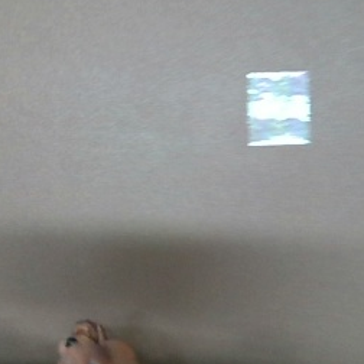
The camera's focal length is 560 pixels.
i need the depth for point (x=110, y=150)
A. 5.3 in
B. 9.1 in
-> B
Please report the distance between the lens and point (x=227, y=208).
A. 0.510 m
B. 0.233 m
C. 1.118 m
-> B
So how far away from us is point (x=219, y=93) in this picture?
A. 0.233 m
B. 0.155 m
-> A
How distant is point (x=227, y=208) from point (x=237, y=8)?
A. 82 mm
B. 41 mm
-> A
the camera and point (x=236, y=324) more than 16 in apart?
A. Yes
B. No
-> B
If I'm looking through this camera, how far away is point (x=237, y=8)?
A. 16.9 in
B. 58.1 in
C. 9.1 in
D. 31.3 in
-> C
